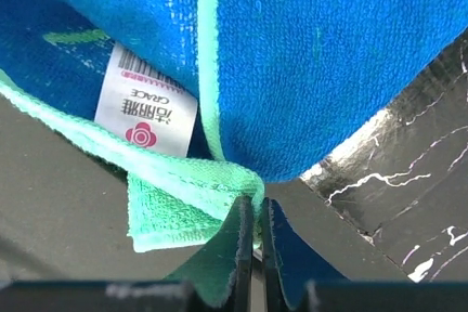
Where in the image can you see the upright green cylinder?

This photo doesn't show any upright green cylinder.

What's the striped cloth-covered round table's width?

There isn't a striped cloth-covered round table in this view.

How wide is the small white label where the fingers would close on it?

around 3.0 cm

